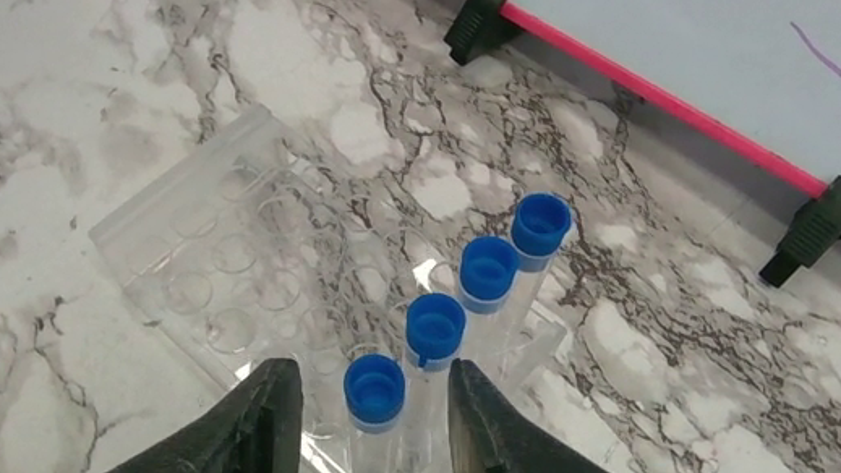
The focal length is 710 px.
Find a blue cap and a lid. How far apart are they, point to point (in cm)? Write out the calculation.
Blue cap: pixel (371, 383), depth ~ 14.5 cm
Lid: pixel (538, 232), depth ~ 16.6 cm
Gap in the image plane ~ 5.0 cm
Depth gap = 16.6 - 14.5 = 2.1 cm
Straight-line distance = sqrt(gap in the image plane**2 + depth gap**2) = sqrt(5.0**2 + 2.1**2) = 5.4 cm
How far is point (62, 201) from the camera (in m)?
0.27
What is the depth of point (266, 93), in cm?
29.7
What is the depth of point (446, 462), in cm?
22.3
